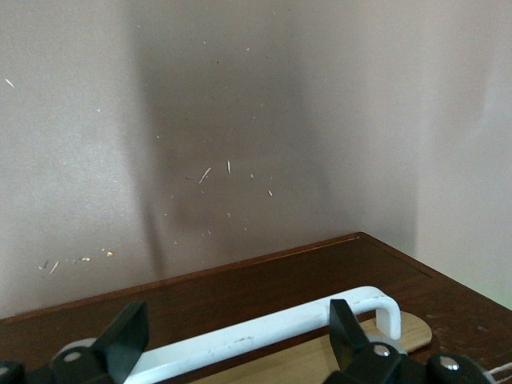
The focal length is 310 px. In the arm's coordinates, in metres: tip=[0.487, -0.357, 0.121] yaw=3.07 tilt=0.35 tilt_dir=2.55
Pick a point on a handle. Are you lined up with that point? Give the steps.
Handle: pixel (263, 332)
Going straight down, the gripper lands at: (239, 312)
Error right in the image ≈ 0.008 m
Error up in the image ≈ -0.002 m
Image right, in the arm's axes = (cos(yaw), sin(yaw)) = (cos(3.07), sin(3.07)) = (-0.997, 0.072)
Image up, in the arm's axes = (-sin(yaw), cos(yaw)) = (-0.072, -0.997)
Move = error right × image right + error up × image up = 0.008 × (-0.997, 0.072) + (-0.002) × (-0.072, -0.997) = (-0.008, 0.003) m
Target = tip + move = (0.487, -0.357) + (-0.008, 0.003) = (0.479, -0.354) m
Distance to move = √((-0.008)² + 0.003²) = 0.009 m
Lined up (within 0.02 m)? 0.009 < 0.02, so yes
